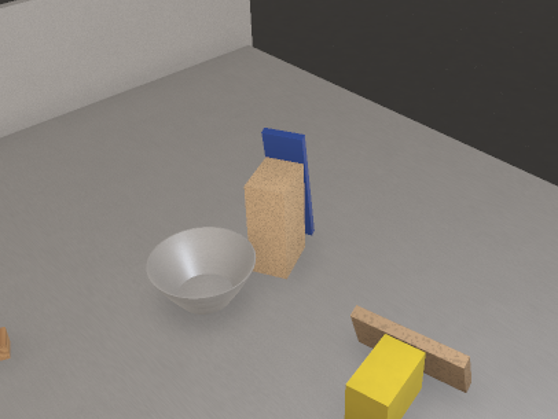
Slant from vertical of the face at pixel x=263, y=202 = 0 degrees
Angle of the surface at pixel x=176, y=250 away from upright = 28 degrees
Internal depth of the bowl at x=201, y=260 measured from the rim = 0.06 m
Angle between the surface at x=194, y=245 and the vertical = 29 degrees
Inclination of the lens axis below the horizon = 37 degrees
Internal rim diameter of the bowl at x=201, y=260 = 0.15 m
